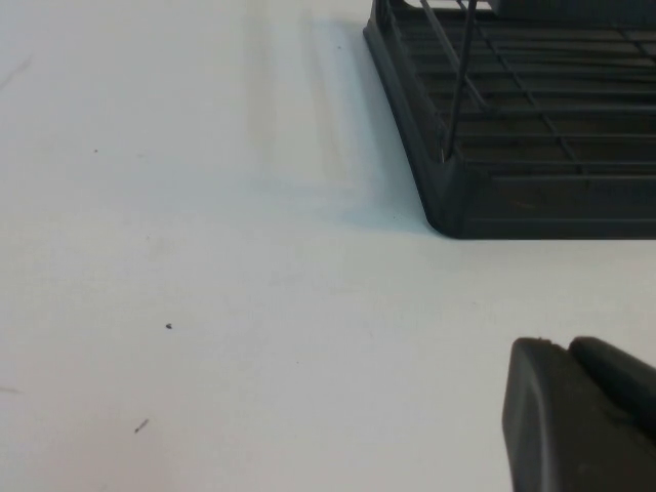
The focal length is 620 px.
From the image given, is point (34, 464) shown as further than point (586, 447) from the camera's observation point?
Yes

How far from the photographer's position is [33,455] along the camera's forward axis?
0.244m

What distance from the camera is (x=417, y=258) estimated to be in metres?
0.337

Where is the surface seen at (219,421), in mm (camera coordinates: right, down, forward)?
(-42, 69, 257)

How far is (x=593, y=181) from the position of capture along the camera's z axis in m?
0.331

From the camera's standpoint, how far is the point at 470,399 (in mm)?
269

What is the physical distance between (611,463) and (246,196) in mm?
318

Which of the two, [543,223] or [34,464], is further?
[543,223]

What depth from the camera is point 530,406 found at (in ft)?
0.297

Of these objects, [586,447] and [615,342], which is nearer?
[586,447]

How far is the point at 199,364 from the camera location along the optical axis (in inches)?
10.99

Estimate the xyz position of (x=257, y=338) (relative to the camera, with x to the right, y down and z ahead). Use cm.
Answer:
(-3.0, 4.0, 29.2)

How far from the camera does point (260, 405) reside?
0.264m

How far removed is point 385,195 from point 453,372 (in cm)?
13.7

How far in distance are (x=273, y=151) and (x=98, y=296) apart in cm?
15.8

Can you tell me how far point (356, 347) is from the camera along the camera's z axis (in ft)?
0.948

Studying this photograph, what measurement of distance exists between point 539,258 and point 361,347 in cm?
12.0

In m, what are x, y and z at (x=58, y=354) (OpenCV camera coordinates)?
(-0.118, 0.045, 0.281)

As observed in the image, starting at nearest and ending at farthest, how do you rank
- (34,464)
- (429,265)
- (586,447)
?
1. (586,447)
2. (34,464)
3. (429,265)

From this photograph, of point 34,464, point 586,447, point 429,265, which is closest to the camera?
point 586,447

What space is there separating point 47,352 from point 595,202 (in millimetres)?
287

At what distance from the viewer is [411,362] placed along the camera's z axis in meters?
0.283

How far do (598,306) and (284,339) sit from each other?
6.18 inches
